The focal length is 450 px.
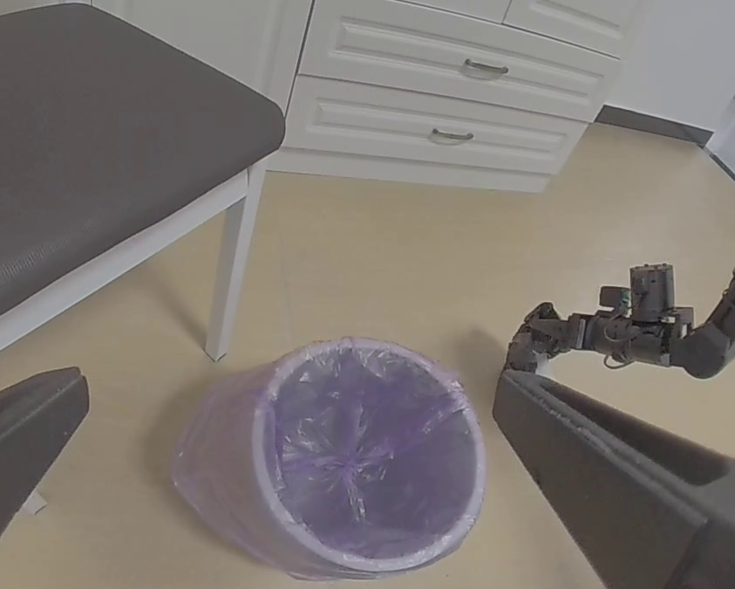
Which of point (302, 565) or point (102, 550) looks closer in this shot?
point (302, 565)

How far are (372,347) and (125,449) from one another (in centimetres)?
36.0

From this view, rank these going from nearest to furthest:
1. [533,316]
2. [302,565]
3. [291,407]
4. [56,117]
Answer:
[56,117] → [302,565] → [291,407] → [533,316]

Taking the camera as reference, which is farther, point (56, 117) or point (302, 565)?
point (302, 565)

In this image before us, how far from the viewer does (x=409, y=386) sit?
52.0cm

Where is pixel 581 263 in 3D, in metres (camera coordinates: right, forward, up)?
(0.547, 1.141, 0.056)

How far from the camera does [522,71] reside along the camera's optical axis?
91.1 cm

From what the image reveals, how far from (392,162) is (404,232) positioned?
18.0 centimetres

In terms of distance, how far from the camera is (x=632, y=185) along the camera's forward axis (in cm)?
155.2

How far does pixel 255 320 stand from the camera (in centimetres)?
75.4

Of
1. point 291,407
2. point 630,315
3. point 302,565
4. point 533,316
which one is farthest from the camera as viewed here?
point 533,316

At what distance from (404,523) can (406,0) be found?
0.800 metres

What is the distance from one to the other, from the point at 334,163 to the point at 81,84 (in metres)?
0.743

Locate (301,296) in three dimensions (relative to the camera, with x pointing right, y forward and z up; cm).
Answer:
(-11.7, 81.7, -0.5)

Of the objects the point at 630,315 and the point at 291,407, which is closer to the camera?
the point at 291,407

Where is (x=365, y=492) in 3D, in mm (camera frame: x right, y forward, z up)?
(3, 492, -213)

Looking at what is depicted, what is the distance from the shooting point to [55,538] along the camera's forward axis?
0.461 m

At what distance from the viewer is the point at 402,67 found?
0.831 meters

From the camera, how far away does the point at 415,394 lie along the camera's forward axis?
519 millimetres

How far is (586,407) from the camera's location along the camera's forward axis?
0.083 metres

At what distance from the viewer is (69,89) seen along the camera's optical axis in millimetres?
297

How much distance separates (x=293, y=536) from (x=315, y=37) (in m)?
0.764

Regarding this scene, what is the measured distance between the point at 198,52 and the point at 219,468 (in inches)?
27.12
